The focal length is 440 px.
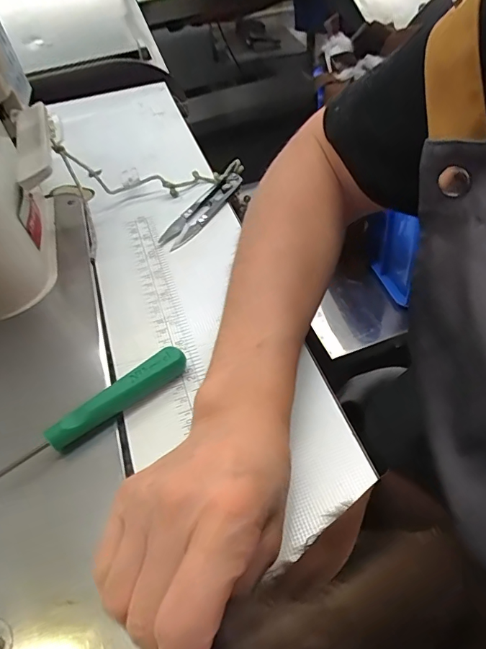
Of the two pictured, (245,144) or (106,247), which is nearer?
(106,247)

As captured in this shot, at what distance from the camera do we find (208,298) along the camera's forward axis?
0.321 m

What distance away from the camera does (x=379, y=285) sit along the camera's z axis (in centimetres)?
64.7

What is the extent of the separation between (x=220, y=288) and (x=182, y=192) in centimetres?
13.5

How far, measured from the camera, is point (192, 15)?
84.4 cm

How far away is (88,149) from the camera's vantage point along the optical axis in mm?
493

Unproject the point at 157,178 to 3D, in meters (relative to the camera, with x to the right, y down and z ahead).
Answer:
(-0.073, -0.125, 0.416)

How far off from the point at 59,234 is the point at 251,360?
24.1 cm

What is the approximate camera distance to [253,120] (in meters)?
1.685

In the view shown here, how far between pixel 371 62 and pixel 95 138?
1.264ft

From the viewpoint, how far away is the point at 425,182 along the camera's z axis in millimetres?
232

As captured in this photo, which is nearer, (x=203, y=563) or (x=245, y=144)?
(x=203, y=563)

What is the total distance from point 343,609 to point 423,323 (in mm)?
195

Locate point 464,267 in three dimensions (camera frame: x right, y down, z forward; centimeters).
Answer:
(11.8, -3.0, 22.9)

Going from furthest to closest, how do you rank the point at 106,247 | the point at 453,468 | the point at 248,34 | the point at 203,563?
the point at 248,34 > the point at 106,247 > the point at 453,468 > the point at 203,563

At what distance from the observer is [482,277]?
0.216 meters

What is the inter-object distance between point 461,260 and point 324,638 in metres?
0.192

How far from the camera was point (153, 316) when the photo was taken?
0.318 meters

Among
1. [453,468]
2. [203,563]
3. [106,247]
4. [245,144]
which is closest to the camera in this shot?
[203,563]

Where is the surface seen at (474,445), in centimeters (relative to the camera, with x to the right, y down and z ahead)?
(13.1, 6.8, 23.1)

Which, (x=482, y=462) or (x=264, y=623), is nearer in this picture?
(x=264, y=623)

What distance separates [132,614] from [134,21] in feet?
2.932

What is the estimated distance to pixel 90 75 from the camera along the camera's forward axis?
0.589 metres
